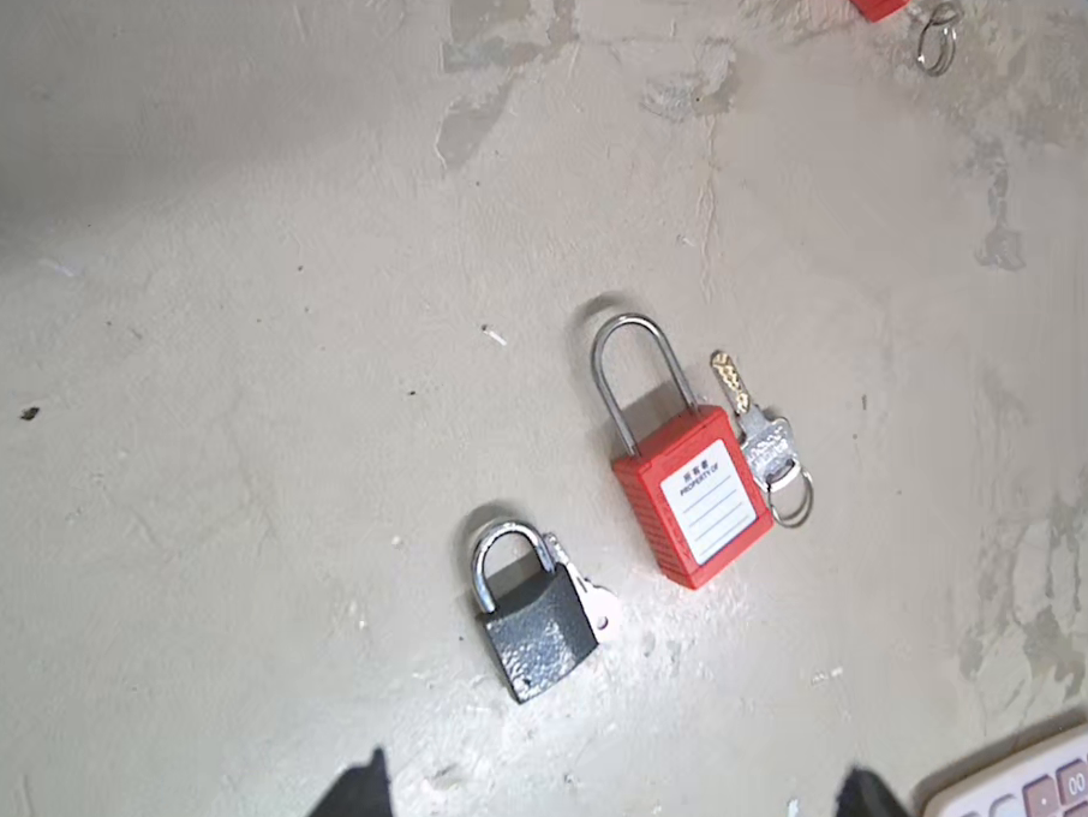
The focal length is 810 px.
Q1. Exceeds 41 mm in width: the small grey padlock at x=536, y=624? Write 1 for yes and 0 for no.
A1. 0

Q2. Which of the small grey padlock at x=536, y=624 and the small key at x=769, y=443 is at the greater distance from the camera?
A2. the small key

